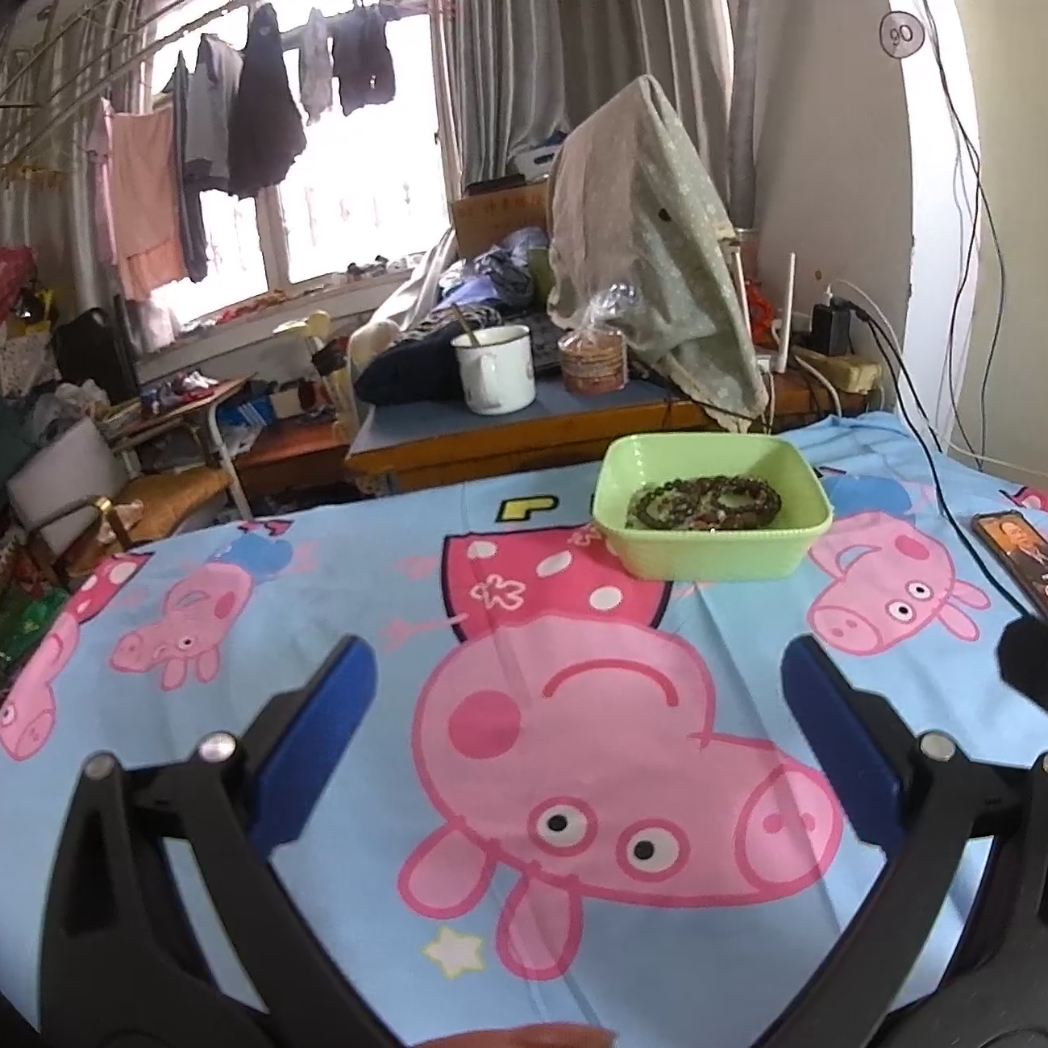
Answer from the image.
Q1. Does the white mug have a width larger than 10 centimeters? Answer in JSON.
A1. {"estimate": false}

Q2. In this image, which is closer: the blue cartoon-pig bedsheet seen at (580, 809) or the light green plastic bin? Answer in JSON.
A2. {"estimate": "blue cartoon-pig bedsheet"}

Q3. Please tell me the depth of the white mug as seen from the camera. Use cm. Answer in JSON.
A3. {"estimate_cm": 52.5}

